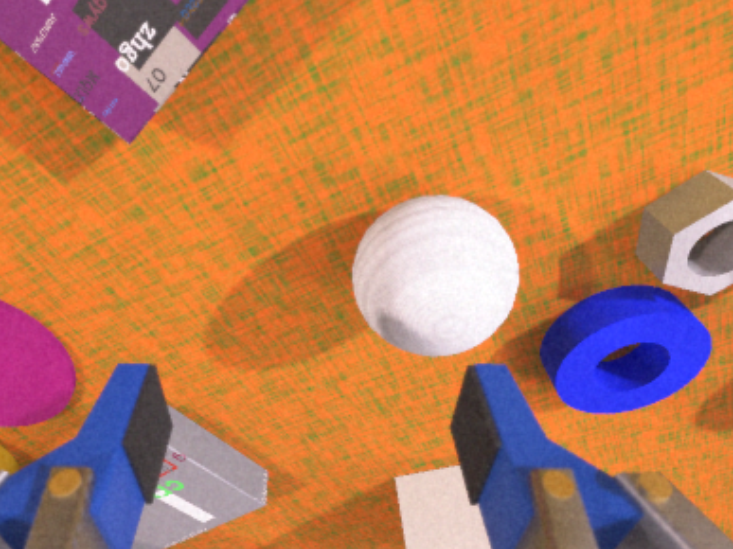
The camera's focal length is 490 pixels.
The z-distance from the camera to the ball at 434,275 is 0.152 m.
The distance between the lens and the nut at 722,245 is 0.212 m.
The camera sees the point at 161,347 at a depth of 0.225 m.
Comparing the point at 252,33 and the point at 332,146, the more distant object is the point at 332,146.
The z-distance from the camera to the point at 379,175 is 0.186 m.
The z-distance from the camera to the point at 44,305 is 0.203 m.
